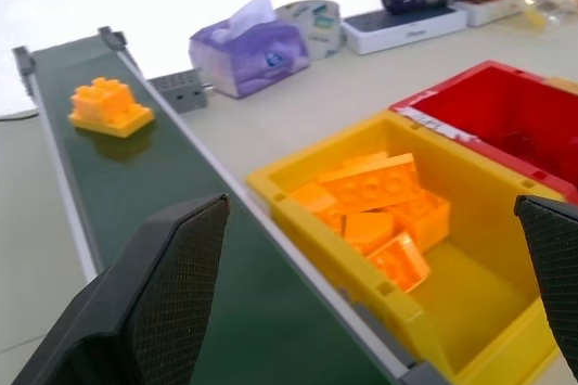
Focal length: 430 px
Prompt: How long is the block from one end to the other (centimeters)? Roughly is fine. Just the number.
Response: 6

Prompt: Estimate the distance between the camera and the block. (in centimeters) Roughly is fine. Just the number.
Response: 32

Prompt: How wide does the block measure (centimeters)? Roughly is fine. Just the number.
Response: 4

